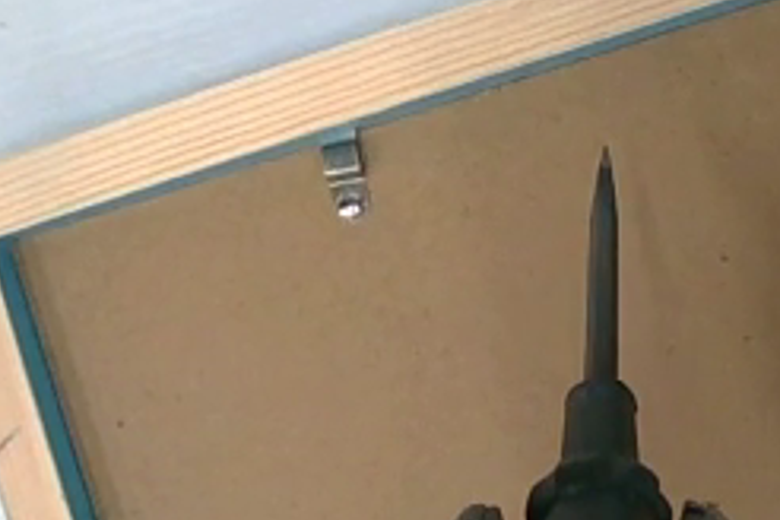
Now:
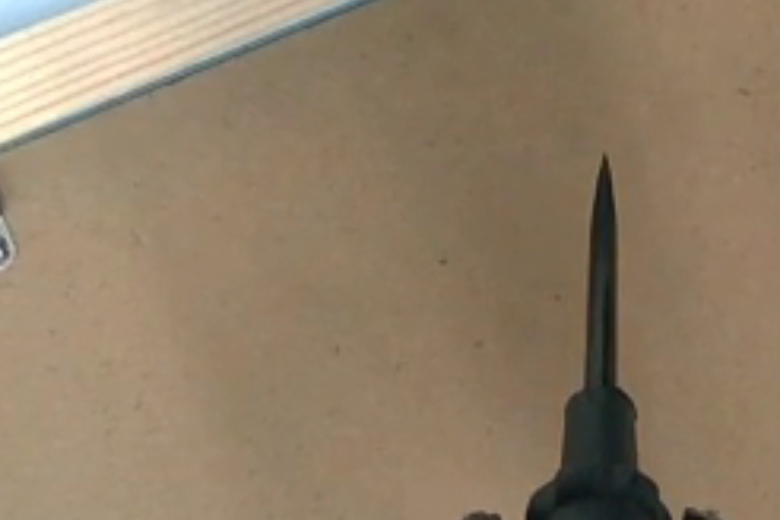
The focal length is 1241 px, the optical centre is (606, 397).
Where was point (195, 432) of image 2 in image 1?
[488, 382]
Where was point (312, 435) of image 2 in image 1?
hidden
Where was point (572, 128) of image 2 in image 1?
out of view
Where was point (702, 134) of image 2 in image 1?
out of view
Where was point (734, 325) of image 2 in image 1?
out of view
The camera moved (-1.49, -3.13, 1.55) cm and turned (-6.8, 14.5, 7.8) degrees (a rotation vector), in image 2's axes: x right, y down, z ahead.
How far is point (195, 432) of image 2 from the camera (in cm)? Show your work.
Same point in image 1: (488, 382)
Lens distortion: small
Without the rotation = (488, 382) rotated by (6.8, -14.5, -7.8) degrees = (143, 268)
Disparity in y = 268 − 432 = -164 px
Pixels from centre = 268 − 397 = -129 px
Depth = (focal length × move down − pixels from centre × move ahead) ÷ disparity = (1241 × (-3.13) − (-129) × 1.55) ÷ (-164) = (-3884.33 − (-199.95)) ÷ (-164) = -3684.38 ÷ (-164) = 22.5 cm
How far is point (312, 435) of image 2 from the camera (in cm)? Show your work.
Same point in image 1: hidden, so can't triangulate
Depth by eye ≈ 22.9 cm
